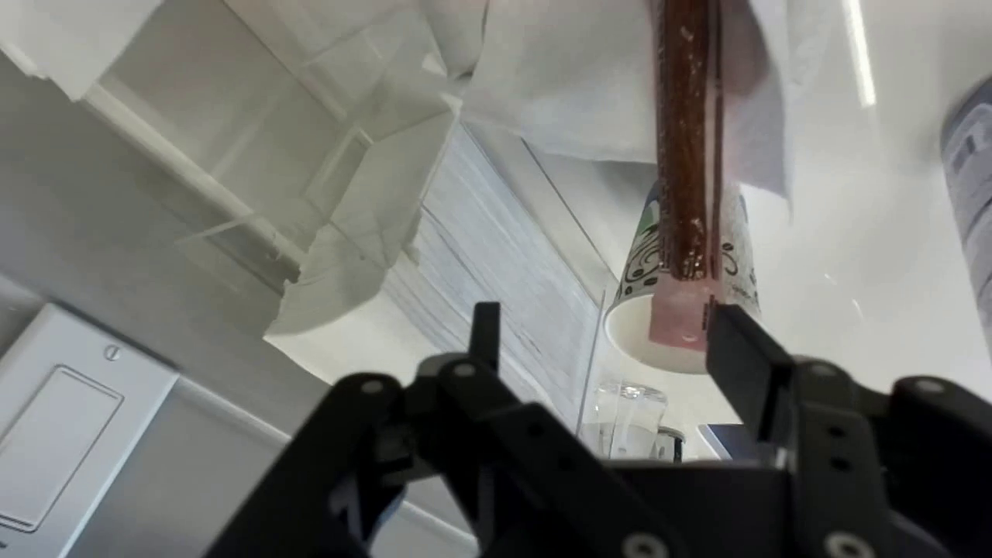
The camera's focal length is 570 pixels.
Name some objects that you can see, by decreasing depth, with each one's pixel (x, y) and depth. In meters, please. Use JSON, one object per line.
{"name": "patterned paper cup", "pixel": [628, 320], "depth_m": 0.319}
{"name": "white light switch", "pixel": [46, 445], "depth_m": 0.259}
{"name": "white paper napkin", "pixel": [71, 43], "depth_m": 0.221}

